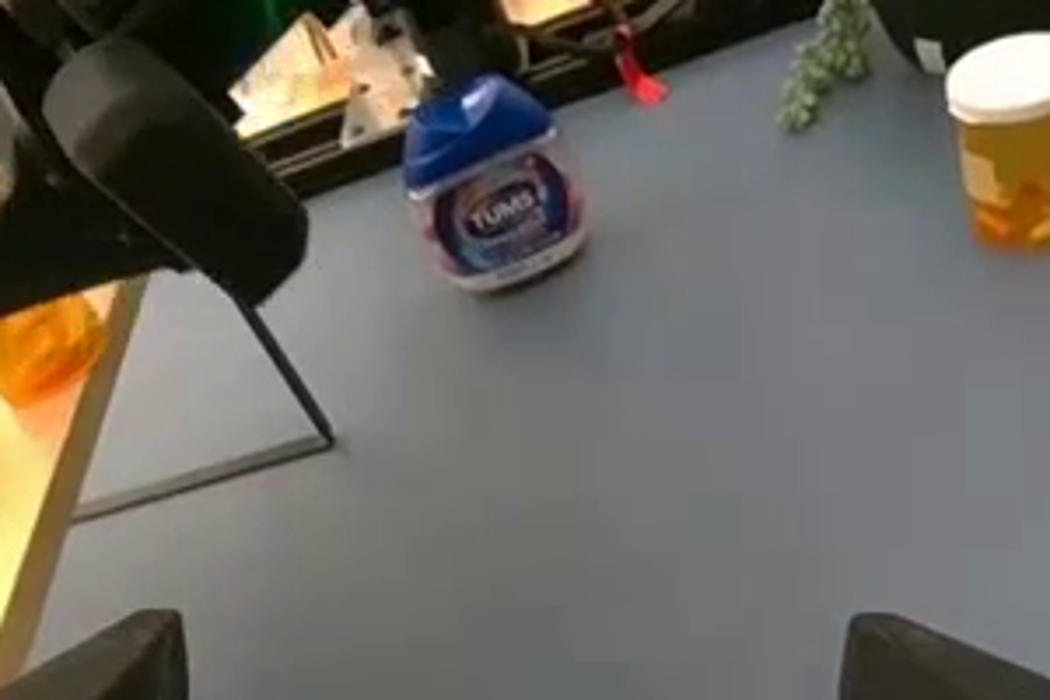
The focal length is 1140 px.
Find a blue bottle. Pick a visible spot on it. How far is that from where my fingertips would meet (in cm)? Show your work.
Where the fingertips would meet: at (521, 660), depth ≈ 11.0 cm
Blue bottle: at (495, 194), depth ≈ 50.0 cm
Ahead = object depth - fingertip depth = 50.0 - 11.0 = 39.0 cm
Right of the fingertips ≈ 2.5 cm
Down from the fingertips ≈ -13.7 cm
Distance = √(ahead² + right² + down²) = √(39.0² + 2.5² + (-13.7)²) = 41.4 cm
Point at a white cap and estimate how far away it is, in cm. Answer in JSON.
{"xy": [1023, 78], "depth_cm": 39.3}
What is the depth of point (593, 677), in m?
0.375
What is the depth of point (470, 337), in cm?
52.3
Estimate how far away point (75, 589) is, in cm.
51.5
